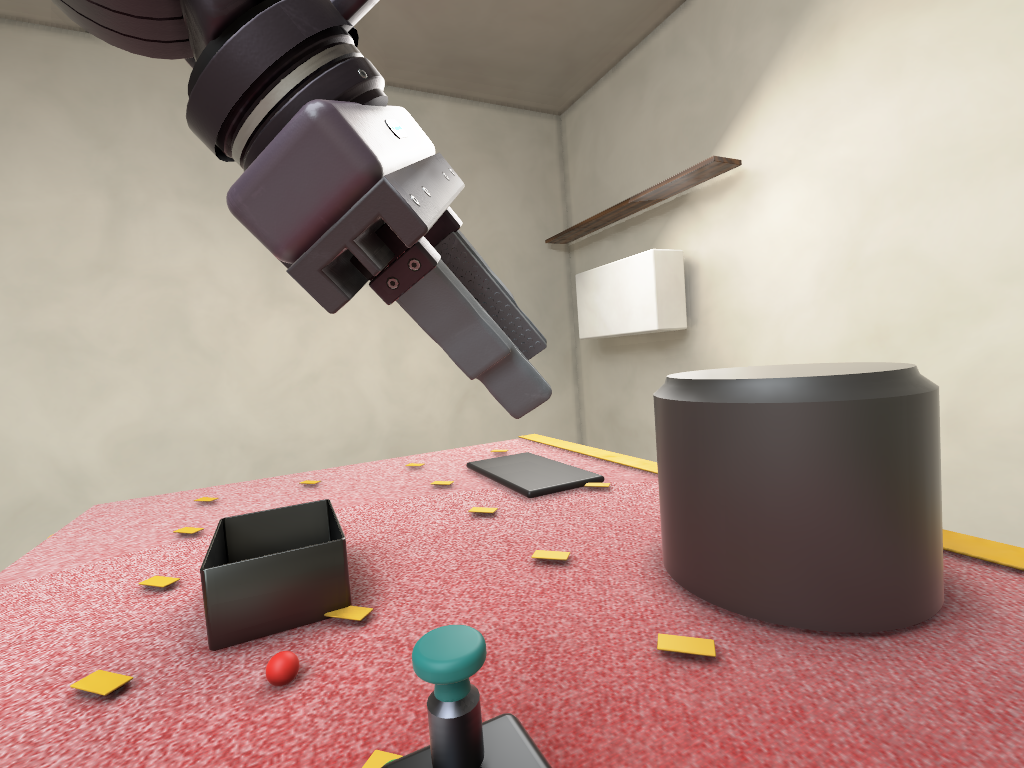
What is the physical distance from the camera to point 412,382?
103.16 inches

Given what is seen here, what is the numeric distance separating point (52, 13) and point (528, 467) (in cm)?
258.7

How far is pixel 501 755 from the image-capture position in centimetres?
23.8

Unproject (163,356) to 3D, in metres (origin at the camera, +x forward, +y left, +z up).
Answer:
(2.133, 1.540, 0.122)

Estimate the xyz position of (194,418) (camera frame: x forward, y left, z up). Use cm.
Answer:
(218.8, 143.9, -15.6)

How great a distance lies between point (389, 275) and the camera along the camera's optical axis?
176mm

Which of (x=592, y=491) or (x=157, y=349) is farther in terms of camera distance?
(x=157, y=349)

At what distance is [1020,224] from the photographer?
1217 millimetres

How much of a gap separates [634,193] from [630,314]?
70.3cm

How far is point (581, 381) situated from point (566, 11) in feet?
6.140

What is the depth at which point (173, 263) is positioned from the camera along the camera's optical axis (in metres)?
2.143

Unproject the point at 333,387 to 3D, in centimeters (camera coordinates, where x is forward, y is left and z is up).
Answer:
(244.4, 90.4, -1.8)

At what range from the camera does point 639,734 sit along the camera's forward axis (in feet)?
1.049

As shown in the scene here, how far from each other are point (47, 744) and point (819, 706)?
55.0 cm

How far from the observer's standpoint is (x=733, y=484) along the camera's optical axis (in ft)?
1.428

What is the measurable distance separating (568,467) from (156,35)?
36.50 inches

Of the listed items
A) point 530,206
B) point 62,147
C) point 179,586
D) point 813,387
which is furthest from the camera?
point 530,206

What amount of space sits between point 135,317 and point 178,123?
2.895ft

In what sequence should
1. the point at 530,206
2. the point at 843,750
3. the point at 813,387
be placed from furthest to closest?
the point at 530,206 > the point at 813,387 > the point at 843,750

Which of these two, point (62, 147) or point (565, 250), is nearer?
point (62, 147)

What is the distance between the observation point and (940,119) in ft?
4.395

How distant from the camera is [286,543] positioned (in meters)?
0.638

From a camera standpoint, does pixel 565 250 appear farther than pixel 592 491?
Yes
